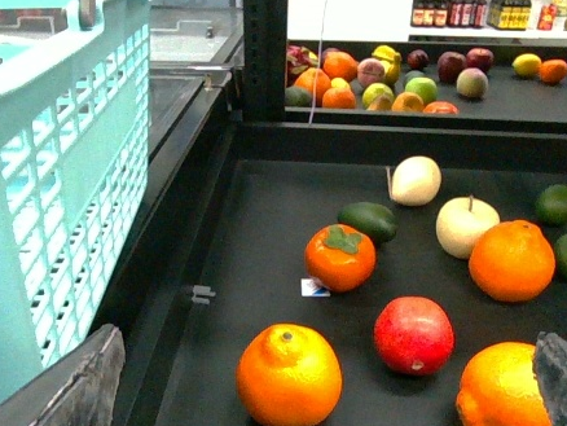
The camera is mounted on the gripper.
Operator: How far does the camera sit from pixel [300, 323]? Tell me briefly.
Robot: Along the camera's viewing axis, pixel [300, 323] is 60.9cm out.
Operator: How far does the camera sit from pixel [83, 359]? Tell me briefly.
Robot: Along the camera's viewing axis, pixel [83, 359] is 8.4cm out.
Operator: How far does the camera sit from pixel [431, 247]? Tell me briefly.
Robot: Along the camera's viewing axis, pixel [431, 247] is 75.3cm out.
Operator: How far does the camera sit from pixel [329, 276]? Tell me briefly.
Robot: Along the camera's viewing axis, pixel [329, 276] is 65.4cm out.
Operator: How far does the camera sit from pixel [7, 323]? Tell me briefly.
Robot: Along the camera's viewing axis, pixel [7, 323] is 22.0cm out.
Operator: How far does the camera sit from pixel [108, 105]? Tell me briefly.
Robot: Along the camera's viewing axis, pixel [108, 105] is 34.9cm out.
